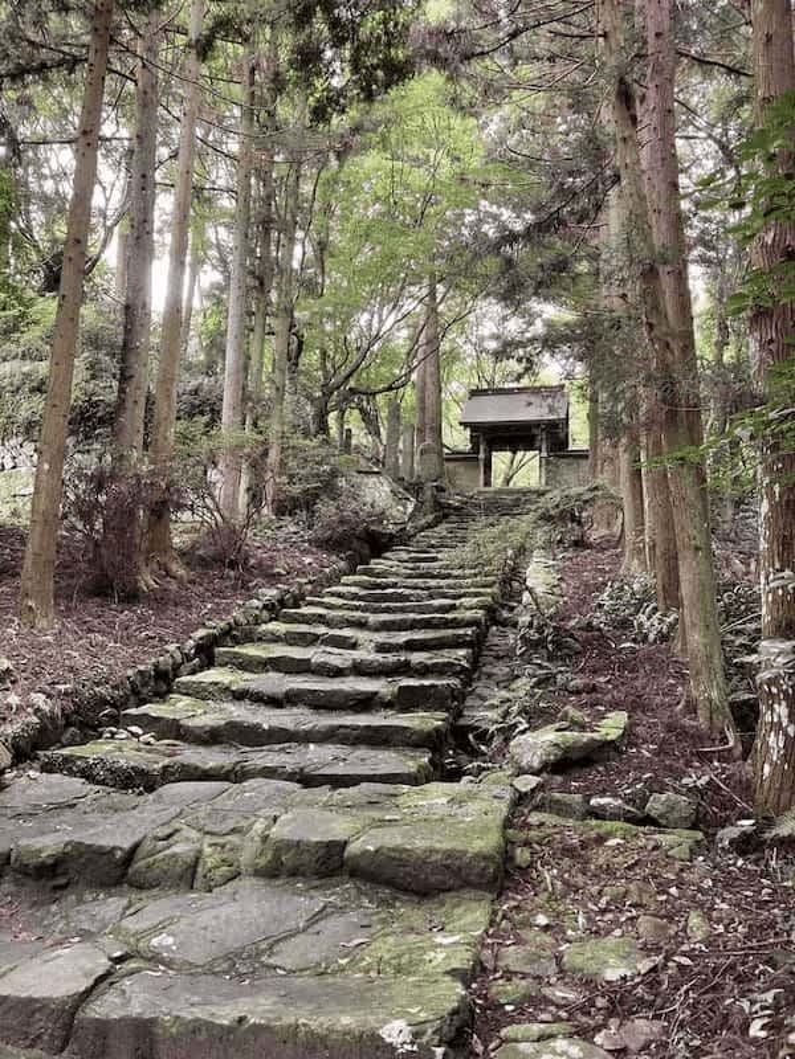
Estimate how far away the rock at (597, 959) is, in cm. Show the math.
Edges: (561, 959), (644, 959)
Physical span ≈ 26.8 cm
Span in pixels = 644 − 561 = 83 px
Focal length ≈ 750 px
Depth = focal length × physical span / span in pixels = 750 × 26.8 / 83 = 242.2 cm
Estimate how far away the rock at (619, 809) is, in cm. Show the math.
Edges: (587, 808), (642, 814)
Physical span ≈ 26.5 cm
Span in pixels = √((642 − 587)² + (814 − 808)²) = 55 px
Depth = focal length × physical span / span in pixels = 750 × 26.5 / 55 = 361.4 cm
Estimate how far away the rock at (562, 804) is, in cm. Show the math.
Edges: (539, 802), (587, 808)
Physical span ≈ 23.5 cm
Span in pixels = √((587 − 539)² + (808 − 802)²) = 48 px
Depth = focal length × physical span / span in pixels = 750 × 23.5 / 48 = 367.2 cm
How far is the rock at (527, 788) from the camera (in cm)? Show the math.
Edges: (511, 783), (543, 783)
Physical span ≈ 15.9 cm
Span in pixels = 543 − 511 = 32 px
Depth = focal length × physical span / span in pixels = 750 × 15.9 / 32 = 372.7 cm
